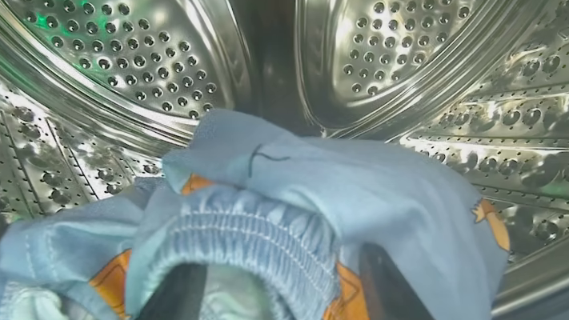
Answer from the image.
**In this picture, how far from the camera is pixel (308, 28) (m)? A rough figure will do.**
0.32 metres

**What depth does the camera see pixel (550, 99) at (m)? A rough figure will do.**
0.27 metres

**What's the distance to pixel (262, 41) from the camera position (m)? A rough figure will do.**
0.33 metres

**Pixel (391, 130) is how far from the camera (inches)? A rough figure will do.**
14 inches

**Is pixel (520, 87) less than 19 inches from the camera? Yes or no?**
yes

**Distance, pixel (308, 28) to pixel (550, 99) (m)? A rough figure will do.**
0.18 metres

